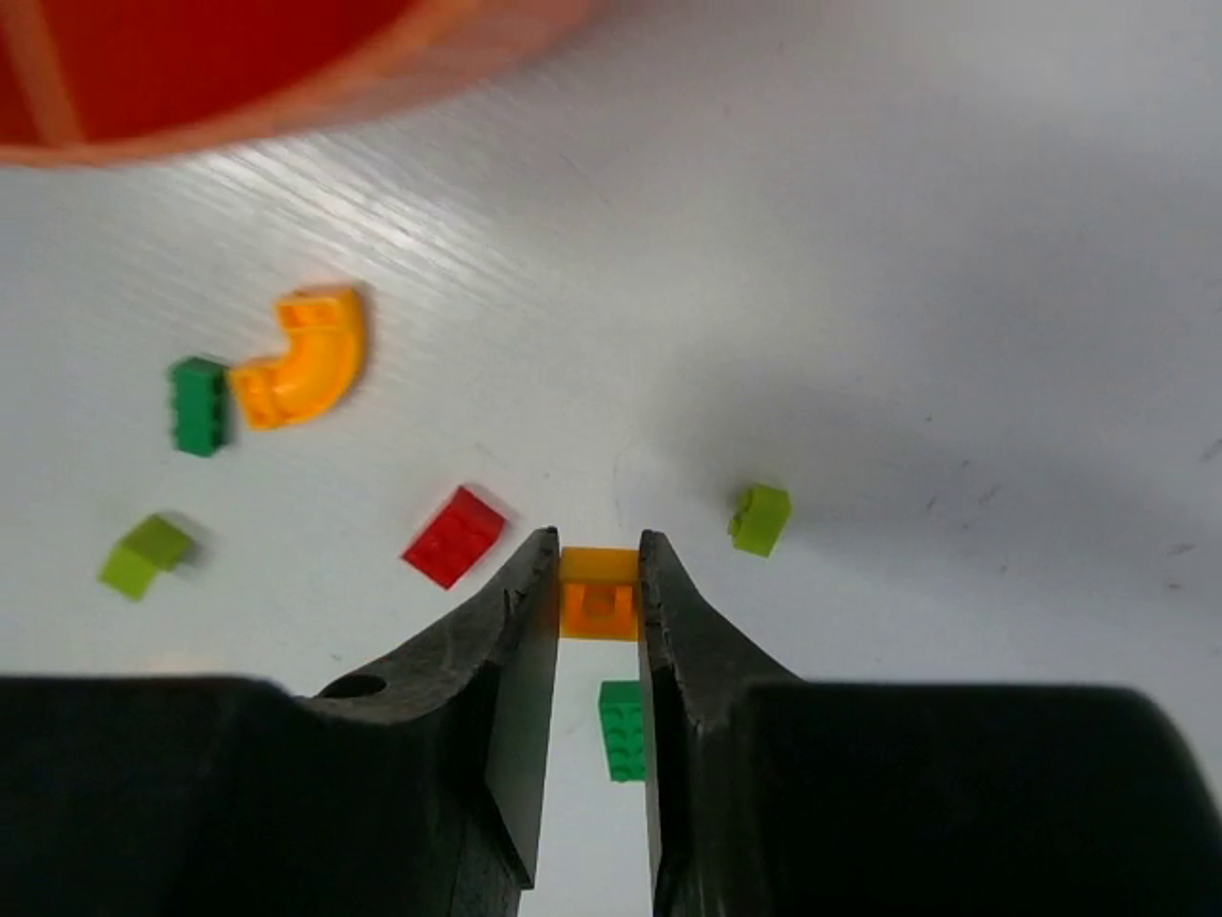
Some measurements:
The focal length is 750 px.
Measured against the green brick seen at (766,507), the round orange plastic bowl seen at (107,81) falls to the left in the image.
Relative to the green brick seen at (766,507), the round orange plastic bowl seen at (107,81) in camera depth is closer.
The vertical direction in the picture that takes the green brick seen at (766,507) to the round orange plastic bowl seen at (107,81) is up.
